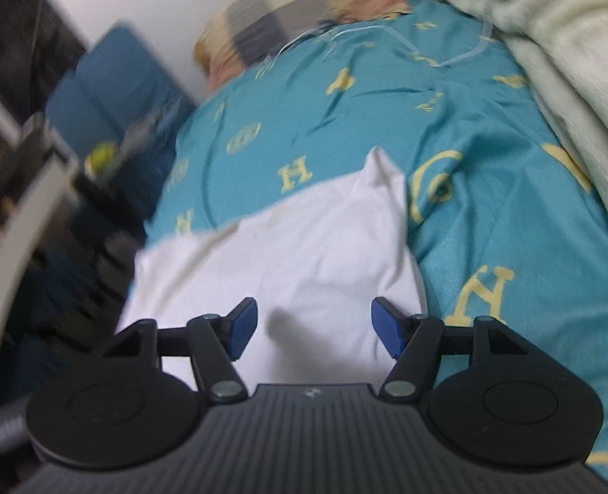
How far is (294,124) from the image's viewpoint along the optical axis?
452 millimetres

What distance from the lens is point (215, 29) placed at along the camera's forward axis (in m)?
0.851

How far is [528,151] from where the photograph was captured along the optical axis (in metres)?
0.227

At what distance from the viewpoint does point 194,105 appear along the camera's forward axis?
124.8 centimetres

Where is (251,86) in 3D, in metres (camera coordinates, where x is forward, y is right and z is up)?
(0.699, -0.144, 0.426)

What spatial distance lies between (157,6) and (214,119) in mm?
850

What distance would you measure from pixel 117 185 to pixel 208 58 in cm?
61.4

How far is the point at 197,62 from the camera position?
39.14 inches

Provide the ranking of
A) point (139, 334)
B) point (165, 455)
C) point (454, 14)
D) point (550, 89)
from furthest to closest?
point (454, 14) > point (550, 89) > point (139, 334) > point (165, 455)

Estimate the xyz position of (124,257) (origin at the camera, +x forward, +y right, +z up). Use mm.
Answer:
(1473, -1030, -72)

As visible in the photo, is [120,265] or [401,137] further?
[120,265]

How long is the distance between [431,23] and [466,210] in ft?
1.963

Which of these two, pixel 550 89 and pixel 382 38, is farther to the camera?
pixel 382 38

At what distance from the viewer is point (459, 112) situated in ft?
0.990

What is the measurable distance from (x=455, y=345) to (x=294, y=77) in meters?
0.653

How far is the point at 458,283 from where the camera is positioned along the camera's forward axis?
0.182 meters

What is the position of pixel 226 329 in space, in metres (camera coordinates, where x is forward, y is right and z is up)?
(0.099, -0.027, -0.029)

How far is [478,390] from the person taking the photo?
50mm

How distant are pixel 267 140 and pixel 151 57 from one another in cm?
108.6

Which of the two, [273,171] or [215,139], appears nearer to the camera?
[273,171]

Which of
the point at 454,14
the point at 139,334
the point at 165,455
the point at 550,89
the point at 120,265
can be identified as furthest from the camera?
the point at 120,265

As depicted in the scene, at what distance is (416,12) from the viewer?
1.832 ft

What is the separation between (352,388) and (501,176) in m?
0.263
